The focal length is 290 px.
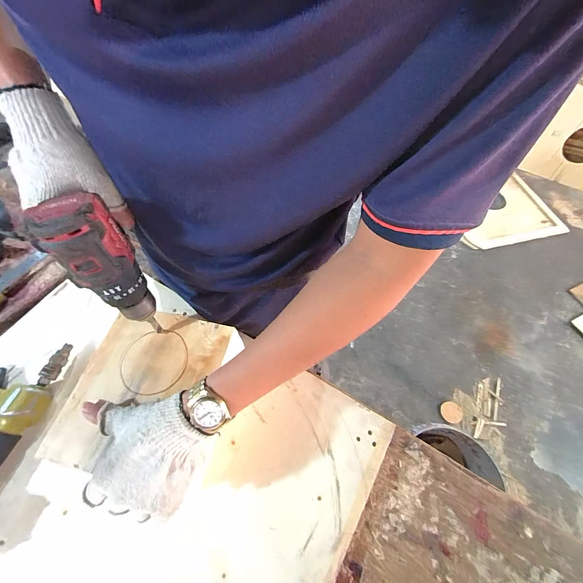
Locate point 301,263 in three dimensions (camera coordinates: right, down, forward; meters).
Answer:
(0.011, -0.032, 0.322)

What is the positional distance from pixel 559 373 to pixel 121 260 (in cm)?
146.3

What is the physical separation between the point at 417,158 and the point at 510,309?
1.442m

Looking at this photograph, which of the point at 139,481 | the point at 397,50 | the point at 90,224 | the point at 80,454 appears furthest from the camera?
the point at 80,454

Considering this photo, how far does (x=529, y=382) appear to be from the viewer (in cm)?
108.7

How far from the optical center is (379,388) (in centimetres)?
116.7

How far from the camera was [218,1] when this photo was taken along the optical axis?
13.0 centimetres

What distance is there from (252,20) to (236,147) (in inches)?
2.94

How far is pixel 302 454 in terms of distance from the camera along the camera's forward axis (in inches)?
15.73

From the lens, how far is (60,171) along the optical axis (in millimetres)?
256

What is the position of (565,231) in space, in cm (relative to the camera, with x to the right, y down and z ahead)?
(144.7, -31.5, 152.2)

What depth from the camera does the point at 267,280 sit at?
0.337 meters

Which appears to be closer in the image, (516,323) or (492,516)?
(492,516)

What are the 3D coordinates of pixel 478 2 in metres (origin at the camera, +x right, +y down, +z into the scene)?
(0.078, -0.121, 0.121)

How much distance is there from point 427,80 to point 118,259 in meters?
0.271

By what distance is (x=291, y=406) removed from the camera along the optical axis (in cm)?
43.2

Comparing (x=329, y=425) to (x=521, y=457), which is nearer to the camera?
(x=329, y=425)

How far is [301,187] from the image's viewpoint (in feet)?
0.703

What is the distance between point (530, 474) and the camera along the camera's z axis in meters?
0.946

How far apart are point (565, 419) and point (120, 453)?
4.494ft

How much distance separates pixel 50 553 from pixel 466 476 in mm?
542

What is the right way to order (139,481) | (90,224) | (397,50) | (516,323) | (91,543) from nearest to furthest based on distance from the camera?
(397,50) → (90,224) → (139,481) → (91,543) → (516,323)
